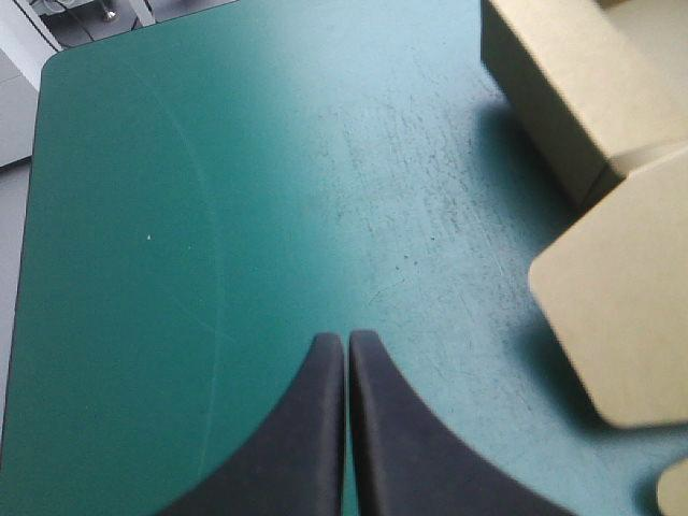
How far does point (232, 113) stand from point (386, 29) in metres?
0.205

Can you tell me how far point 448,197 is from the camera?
498 millimetres

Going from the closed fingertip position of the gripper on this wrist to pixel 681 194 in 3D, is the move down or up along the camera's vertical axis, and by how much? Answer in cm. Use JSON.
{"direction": "up", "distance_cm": 5.4}

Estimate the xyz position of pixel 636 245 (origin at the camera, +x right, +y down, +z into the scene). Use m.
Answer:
(0.189, 0.009, 0.341)

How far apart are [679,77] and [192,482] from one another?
56.9cm

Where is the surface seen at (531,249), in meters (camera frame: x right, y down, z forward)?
(0.164, 0.016, 0.458)

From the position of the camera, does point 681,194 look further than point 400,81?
No

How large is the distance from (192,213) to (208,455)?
23.1cm

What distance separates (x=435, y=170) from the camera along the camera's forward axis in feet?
1.688

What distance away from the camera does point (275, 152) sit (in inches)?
22.03

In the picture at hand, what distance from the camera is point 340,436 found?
3.67 inches

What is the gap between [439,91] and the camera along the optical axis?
56.4 centimetres

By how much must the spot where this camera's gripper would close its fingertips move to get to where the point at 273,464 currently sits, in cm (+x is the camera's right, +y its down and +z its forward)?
(-1.0, -0.1, -5.0)

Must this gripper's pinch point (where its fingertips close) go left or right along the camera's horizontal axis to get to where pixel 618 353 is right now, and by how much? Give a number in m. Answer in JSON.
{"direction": "right", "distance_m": 0.181}

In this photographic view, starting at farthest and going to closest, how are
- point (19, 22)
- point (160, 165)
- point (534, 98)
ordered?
point (19, 22) > point (160, 165) > point (534, 98)

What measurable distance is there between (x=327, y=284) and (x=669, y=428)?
0.275m

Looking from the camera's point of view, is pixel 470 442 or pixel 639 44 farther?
pixel 639 44

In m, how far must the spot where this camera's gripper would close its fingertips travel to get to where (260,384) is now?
0.338

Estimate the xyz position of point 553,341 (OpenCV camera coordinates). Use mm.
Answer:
(166, 86, 417)

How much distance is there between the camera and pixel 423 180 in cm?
51.2

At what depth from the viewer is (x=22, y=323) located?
1.653 ft

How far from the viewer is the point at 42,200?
0.578 meters

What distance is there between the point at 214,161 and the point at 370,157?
0.548 feet

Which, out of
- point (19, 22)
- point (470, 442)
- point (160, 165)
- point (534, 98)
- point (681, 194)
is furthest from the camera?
point (19, 22)

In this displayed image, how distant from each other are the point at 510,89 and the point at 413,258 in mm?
181

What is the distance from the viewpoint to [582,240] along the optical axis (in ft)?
1.191

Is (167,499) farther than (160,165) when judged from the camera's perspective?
No
